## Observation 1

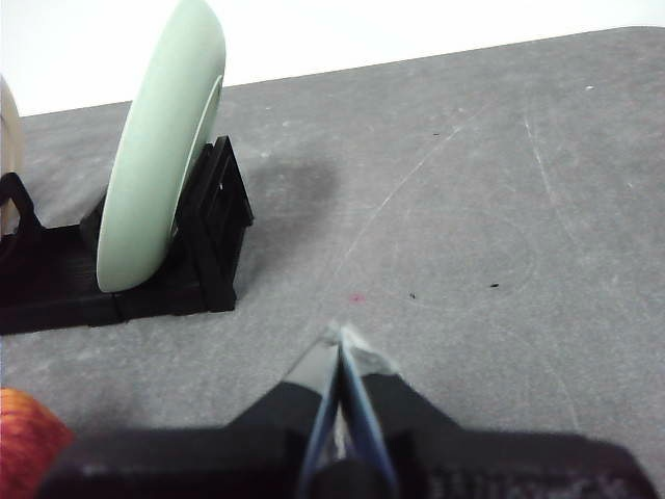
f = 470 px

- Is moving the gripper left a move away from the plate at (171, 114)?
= No.
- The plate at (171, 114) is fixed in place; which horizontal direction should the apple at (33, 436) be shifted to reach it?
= right
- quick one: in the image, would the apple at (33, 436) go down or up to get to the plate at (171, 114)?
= up
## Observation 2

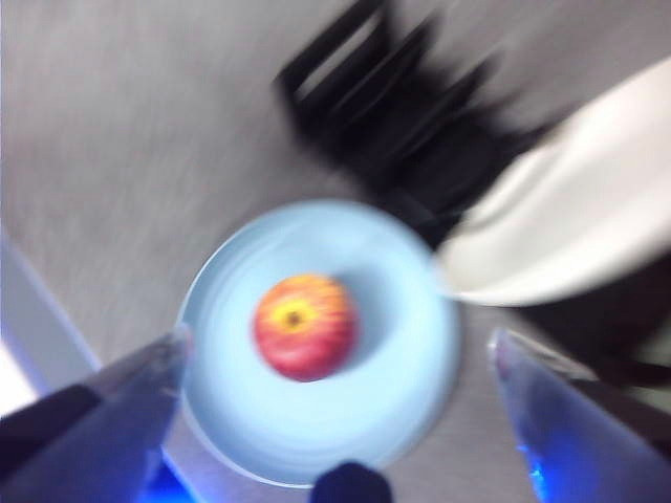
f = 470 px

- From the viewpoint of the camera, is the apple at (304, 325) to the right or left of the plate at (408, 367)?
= left
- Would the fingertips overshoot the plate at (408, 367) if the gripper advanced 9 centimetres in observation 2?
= No.
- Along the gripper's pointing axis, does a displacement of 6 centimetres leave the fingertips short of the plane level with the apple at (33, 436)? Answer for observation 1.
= No.
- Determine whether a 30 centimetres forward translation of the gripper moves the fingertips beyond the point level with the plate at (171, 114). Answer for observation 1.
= Yes.
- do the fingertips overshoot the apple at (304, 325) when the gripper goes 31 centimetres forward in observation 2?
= Yes.
